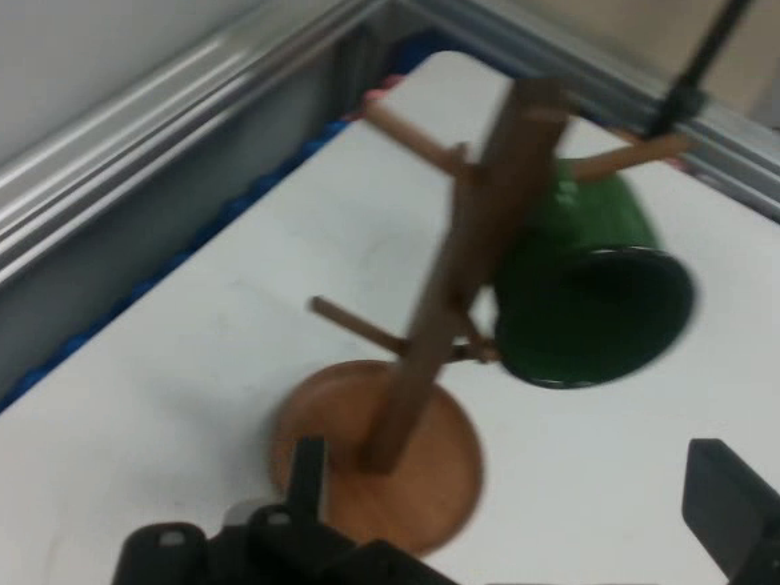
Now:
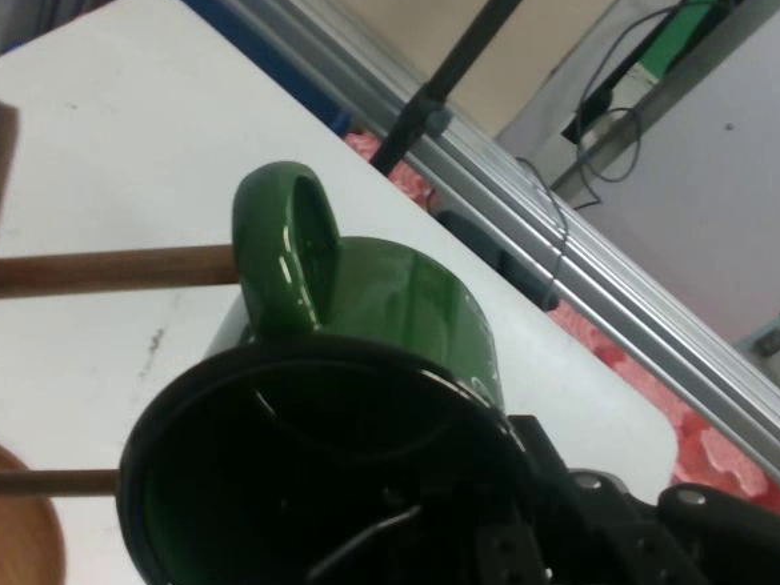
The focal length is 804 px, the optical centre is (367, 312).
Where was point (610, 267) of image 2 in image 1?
out of view
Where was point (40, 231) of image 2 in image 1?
[410, 235]
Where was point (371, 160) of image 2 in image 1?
hidden
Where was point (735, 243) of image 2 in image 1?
out of view
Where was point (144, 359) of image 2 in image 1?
hidden
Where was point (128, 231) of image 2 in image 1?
hidden
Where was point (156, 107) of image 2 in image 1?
[466, 137]
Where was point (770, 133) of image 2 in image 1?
out of view
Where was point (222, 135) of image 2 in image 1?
hidden
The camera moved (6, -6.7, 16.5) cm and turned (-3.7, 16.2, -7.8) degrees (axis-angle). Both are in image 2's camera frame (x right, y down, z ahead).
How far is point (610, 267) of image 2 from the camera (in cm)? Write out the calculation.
Same point in image 1: out of view, so can't triangulate
Depth by eye ~ 89.7 cm
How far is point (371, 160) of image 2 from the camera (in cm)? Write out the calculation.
Same point in image 1: hidden, so can't triangulate
Depth by eye ~ 80.7 cm
